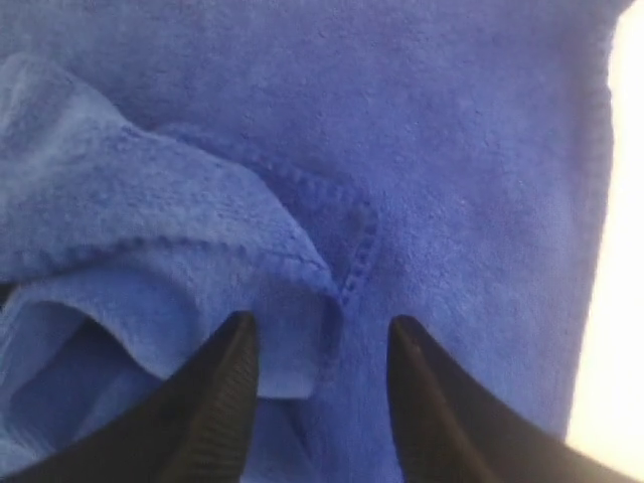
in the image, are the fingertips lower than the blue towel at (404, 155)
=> yes
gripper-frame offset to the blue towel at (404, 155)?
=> right 1.1 in, up 1.5 in, forward 1.9 in
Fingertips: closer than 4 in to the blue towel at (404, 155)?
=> yes
